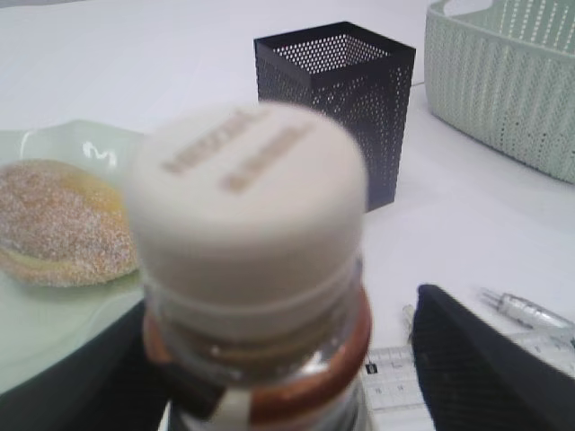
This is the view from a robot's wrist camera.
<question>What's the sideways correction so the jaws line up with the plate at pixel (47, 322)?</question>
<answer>Left 13.2 centimeters.</answer>
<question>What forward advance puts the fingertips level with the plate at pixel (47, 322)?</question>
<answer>About 9.7 centimeters.</answer>
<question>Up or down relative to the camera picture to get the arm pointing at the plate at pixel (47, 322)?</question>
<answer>Down.</answer>
